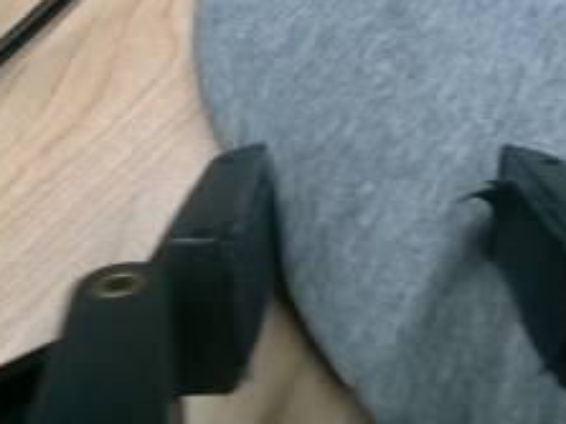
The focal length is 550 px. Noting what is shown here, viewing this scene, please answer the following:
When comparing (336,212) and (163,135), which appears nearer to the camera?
(336,212)

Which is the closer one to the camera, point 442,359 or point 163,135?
point 442,359

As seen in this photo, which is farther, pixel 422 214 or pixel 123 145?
pixel 123 145

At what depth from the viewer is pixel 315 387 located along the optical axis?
99 mm

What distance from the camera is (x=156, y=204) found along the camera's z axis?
0.379 ft

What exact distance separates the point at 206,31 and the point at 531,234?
76 millimetres

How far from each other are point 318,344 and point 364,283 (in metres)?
0.013

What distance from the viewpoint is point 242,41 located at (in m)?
0.113

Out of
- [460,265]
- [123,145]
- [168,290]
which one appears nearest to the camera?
[168,290]

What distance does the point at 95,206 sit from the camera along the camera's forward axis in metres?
0.116

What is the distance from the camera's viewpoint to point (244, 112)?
10.7cm

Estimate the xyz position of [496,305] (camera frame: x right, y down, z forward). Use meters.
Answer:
(0.036, 0.016, 0.090)

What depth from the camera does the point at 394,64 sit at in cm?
10.8

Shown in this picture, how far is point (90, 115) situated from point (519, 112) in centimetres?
9.0

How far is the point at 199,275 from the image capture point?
74mm

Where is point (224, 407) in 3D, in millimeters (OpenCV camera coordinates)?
(-10, 35, 100)

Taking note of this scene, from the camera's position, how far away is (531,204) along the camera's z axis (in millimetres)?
81

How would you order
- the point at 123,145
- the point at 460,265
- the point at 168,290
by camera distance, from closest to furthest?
the point at 168,290 → the point at 460,265 → the point at 123,145

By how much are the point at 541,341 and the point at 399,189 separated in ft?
0.115

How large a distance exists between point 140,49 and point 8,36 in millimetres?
29

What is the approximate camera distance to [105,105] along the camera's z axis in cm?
12.5

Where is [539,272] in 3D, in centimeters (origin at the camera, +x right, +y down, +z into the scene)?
(3.8, 0.9, 7.9)

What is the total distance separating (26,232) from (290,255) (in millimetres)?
55
